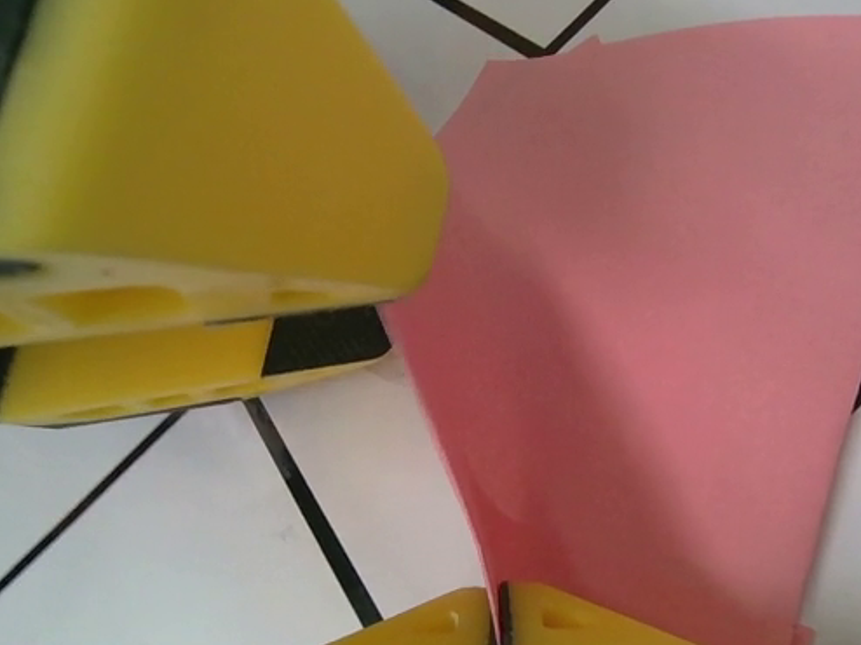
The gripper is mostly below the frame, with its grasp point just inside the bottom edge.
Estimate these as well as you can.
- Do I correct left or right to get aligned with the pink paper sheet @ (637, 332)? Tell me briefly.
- I'd say right.
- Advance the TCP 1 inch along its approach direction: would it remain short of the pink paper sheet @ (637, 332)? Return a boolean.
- true
